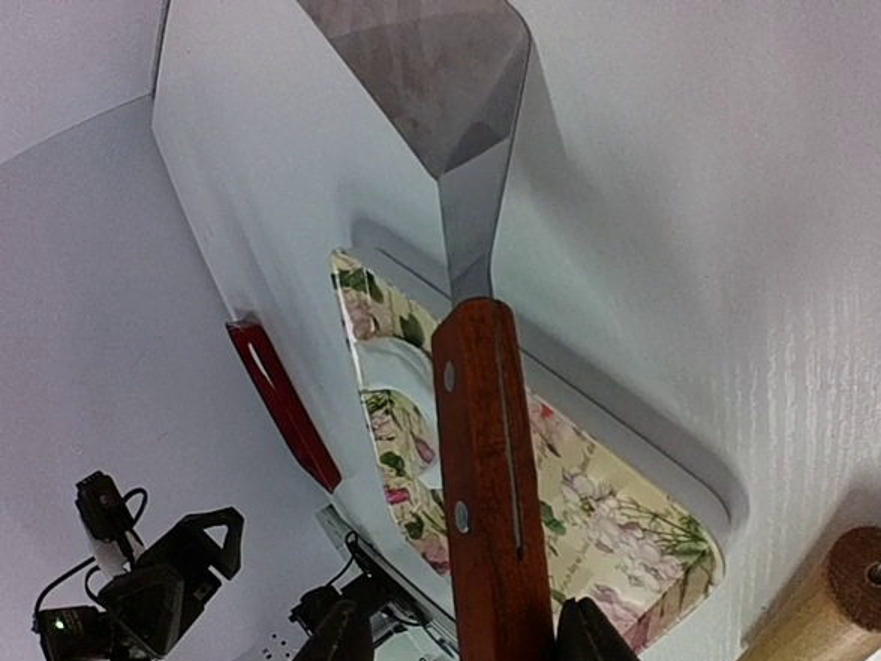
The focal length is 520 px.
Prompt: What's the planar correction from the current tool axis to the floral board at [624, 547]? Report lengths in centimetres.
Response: It's 6.0 centimetres to the right and 6.4 centimetres down.

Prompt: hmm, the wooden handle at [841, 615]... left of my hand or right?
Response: Easy: right.

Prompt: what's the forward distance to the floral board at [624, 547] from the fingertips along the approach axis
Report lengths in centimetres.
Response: 7.6 centimetres forward.

